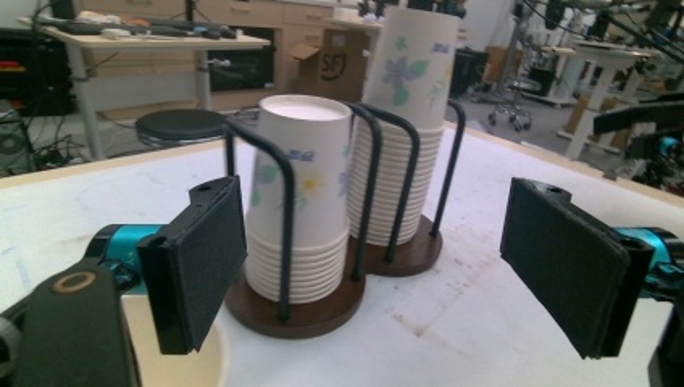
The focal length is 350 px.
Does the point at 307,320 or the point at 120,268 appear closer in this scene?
the point at 120,268

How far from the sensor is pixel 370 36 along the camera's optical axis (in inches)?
99.30

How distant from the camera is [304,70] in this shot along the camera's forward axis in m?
2.716

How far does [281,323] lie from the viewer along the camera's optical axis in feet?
0.720

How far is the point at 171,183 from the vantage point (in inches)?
15.02

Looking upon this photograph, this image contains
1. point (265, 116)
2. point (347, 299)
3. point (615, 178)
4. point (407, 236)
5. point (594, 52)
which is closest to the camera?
point (265, 116)

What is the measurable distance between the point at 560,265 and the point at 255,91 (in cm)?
287.6

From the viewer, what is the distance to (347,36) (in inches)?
100.99

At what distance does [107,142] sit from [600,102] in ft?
9.909

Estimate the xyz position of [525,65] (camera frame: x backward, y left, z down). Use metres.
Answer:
(-4.266, -2.241, -1.573)

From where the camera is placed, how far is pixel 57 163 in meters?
1.586

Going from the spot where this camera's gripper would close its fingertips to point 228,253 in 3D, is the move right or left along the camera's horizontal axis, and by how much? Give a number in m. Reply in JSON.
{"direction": "left", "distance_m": 0.039}

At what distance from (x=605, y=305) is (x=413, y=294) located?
211 mm

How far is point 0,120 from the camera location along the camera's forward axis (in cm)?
124.2

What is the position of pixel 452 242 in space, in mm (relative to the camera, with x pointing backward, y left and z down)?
(-340, -107, 48)

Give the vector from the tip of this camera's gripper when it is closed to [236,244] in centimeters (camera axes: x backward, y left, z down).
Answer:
(1.8, 3.9, 0.7)

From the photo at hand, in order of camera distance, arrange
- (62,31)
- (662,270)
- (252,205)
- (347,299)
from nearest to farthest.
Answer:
1. (662,270)
2. (252,205)
3. (347,299)
4. (62,31)

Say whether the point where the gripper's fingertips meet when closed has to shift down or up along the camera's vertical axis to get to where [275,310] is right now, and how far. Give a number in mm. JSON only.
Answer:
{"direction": "down", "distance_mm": 69}

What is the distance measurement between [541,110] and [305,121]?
177.79 inches

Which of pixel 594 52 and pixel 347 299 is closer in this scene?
pixel 347 299

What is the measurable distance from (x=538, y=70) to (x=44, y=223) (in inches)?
193.11

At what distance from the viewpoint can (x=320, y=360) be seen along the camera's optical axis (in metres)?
0.212

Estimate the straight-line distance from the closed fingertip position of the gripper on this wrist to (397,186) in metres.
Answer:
0.166

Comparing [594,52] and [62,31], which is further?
[594,52]

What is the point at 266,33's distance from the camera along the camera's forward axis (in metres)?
2.582

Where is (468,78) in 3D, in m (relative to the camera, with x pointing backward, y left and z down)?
(-3.973, -1.438, -1.313)

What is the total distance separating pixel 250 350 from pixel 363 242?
10.1cm
